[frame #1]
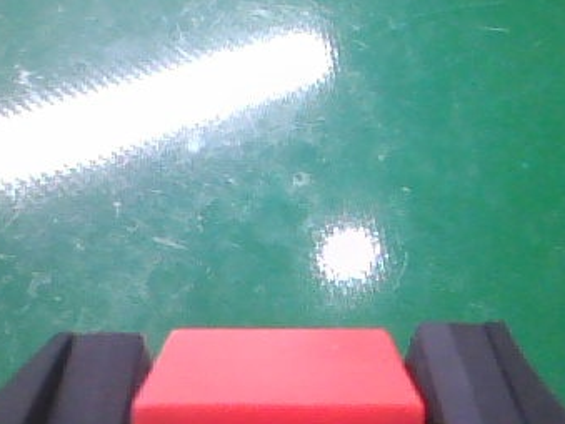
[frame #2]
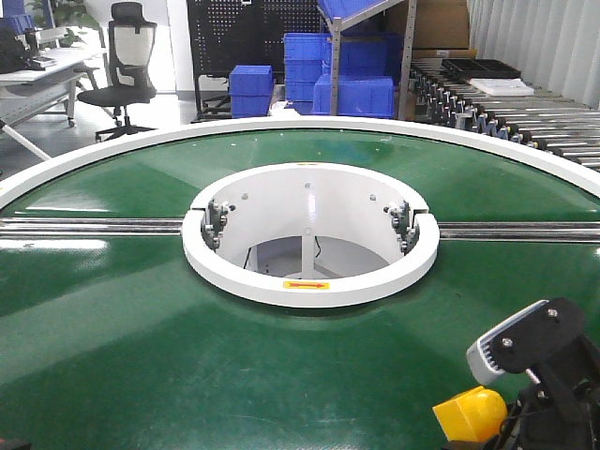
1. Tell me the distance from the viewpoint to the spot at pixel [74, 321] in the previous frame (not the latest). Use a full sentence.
In camera coordinates, the spot at pixel [74, 321] in the previous frame (not the latest) has a depth of 34.7 centimeters.
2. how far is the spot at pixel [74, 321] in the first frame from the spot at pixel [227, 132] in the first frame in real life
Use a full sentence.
The vector from the spot at pixel [227, 132] in the first frame to the spot at pixel [74, 321] in the first frame has a length of 11.0 centimeters.
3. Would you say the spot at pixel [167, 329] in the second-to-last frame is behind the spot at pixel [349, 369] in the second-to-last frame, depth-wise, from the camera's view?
Yep.
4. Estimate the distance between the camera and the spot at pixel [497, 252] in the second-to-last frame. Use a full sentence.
The distance between the lens and the spot at pixel [497, 252] in the second-to-last frame is 35.6 centimeters.
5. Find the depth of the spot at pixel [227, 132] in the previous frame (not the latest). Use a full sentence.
The camera depth at the spot at pixel [227, 132] in the previous frame (not the latest) is 38.5 centimeters.
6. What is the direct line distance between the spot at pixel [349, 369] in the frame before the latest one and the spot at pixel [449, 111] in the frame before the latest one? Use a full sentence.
The segment joining the spot at pixel [349, 369] in the frame before the latest one and the spot at pixel [449, 111] in the frame before the latest one has a length of 29.8 centimeters.
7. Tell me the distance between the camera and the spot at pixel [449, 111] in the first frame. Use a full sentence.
The spot at pixel [449, 111] in the first frame appears at a camera distance of 38.7 centimeters.
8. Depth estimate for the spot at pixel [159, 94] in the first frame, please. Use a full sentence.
Measured from the camera, the spot at pixel [159, 94] in the first frame is 39.6 centimeters away.
